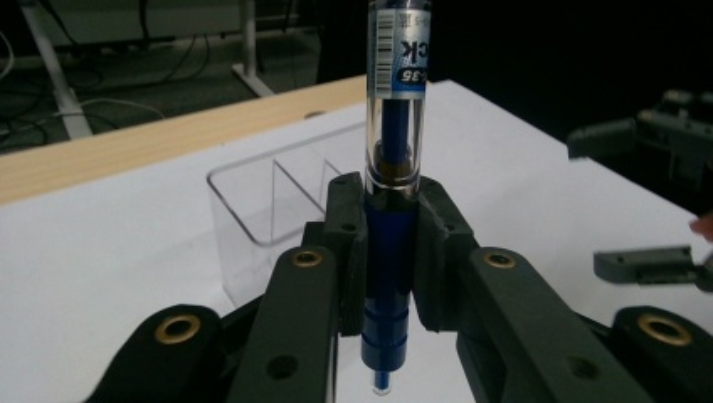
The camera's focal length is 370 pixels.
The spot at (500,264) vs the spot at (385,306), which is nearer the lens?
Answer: spot at (500,264)
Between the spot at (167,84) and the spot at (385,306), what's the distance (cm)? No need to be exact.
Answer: 185
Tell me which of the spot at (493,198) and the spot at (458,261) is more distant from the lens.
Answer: spot at (493,198)
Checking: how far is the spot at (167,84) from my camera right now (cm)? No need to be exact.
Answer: 164
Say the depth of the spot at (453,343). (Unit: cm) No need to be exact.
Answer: 26
